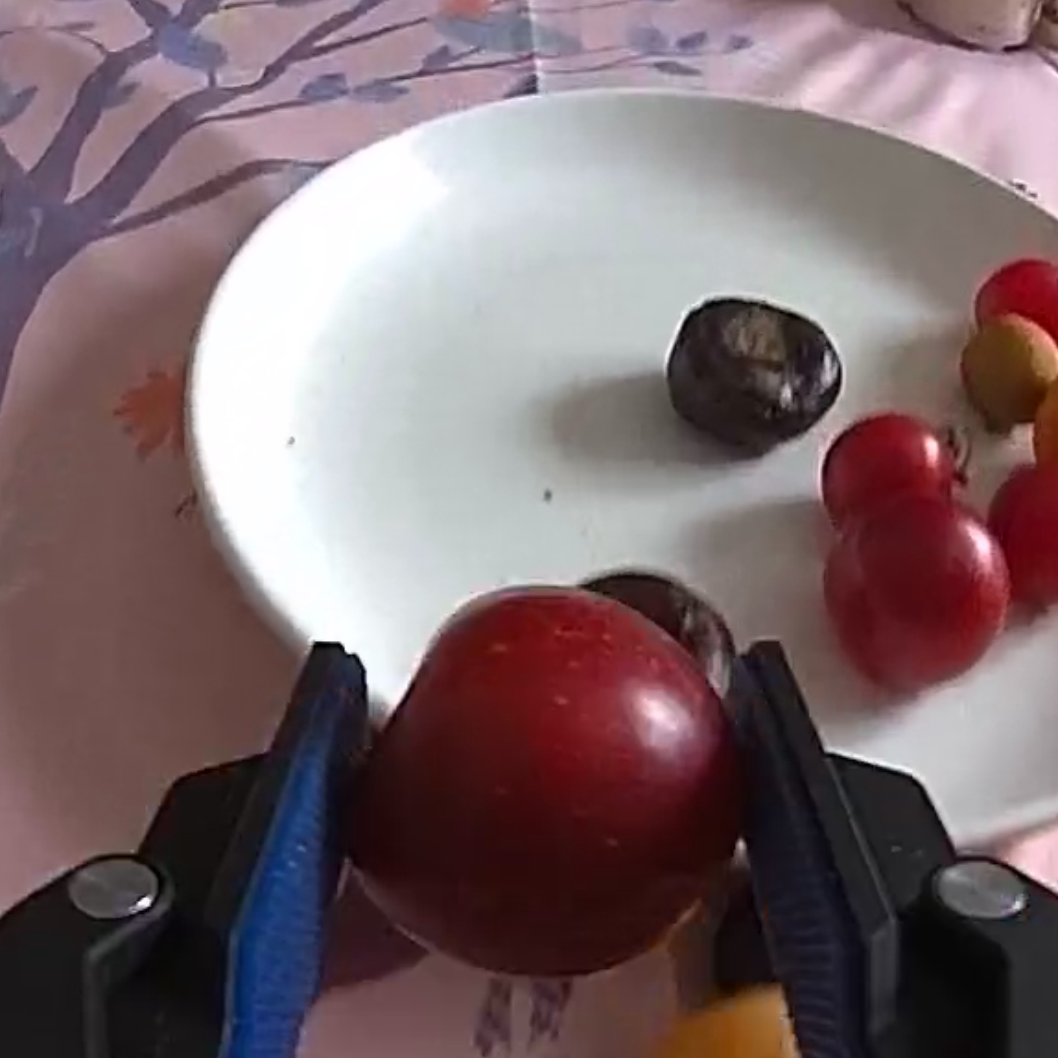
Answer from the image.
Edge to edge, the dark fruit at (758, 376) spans forty-one millimetres.
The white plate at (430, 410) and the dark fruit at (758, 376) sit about eighty millimetres from each other.
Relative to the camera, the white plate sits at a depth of two hundred seventy-seven millimetres.
